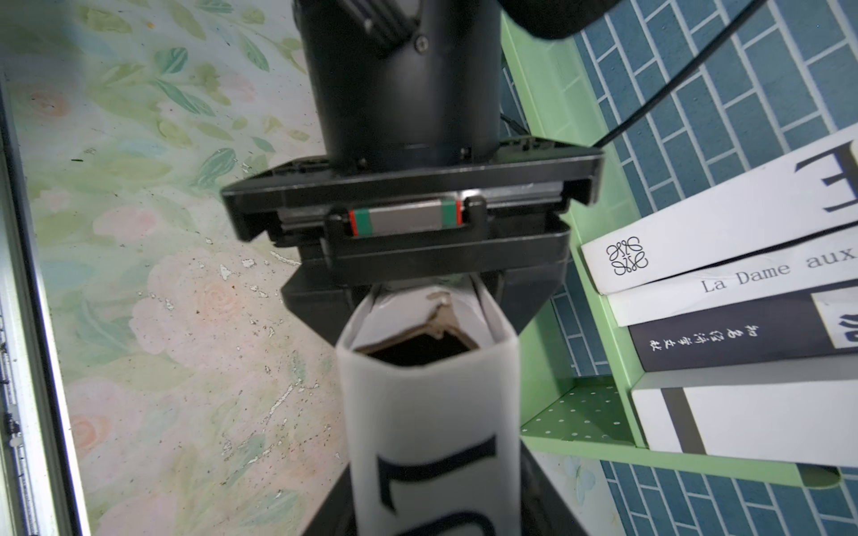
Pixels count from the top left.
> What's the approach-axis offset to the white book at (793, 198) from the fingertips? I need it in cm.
Approximately 9.7 centimeters.
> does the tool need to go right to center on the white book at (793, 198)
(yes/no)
Yes.
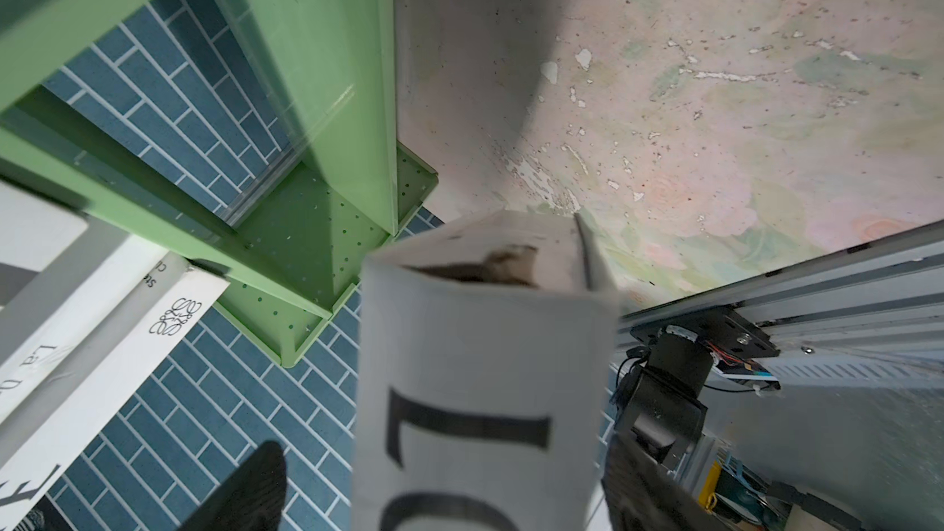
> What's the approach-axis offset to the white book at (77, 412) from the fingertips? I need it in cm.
Approximately 6.9 centimeters.
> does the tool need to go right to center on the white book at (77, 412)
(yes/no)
No.
